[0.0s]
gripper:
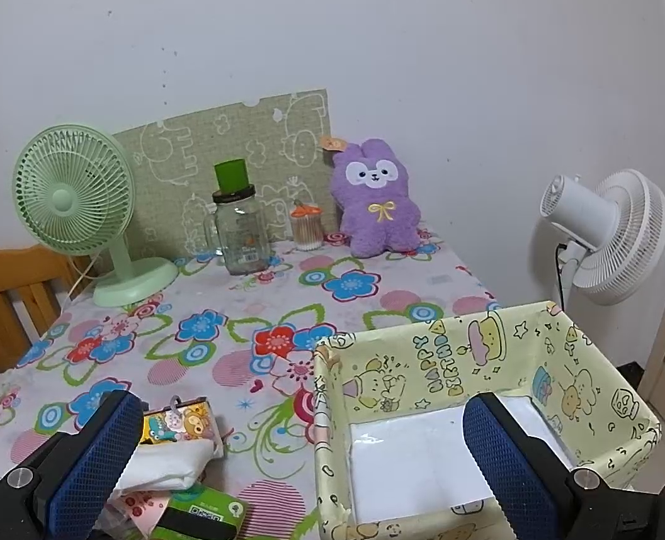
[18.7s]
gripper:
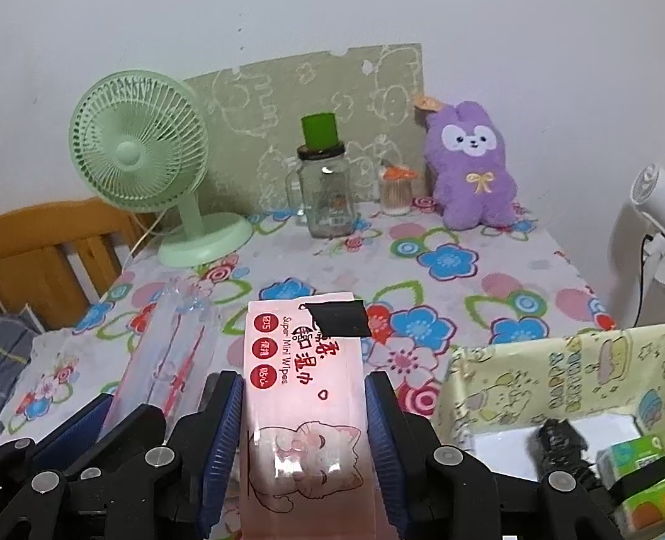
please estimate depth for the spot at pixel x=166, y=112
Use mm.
434
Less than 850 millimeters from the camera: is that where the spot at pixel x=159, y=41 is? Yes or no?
Yes
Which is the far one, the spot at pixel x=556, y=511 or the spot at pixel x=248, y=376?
spot at pixel x=248, y=376
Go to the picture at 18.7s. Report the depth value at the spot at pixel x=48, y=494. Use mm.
53
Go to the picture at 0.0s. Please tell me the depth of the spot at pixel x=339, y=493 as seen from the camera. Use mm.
168
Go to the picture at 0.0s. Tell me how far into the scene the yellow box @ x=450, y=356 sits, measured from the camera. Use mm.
282
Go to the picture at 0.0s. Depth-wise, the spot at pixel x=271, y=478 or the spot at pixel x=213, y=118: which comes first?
spot at pixel x=271, y=478
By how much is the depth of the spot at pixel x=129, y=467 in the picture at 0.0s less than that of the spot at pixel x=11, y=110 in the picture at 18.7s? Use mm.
400
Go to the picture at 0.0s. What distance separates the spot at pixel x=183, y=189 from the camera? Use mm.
711
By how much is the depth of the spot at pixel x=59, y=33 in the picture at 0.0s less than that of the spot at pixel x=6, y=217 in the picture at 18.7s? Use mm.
183
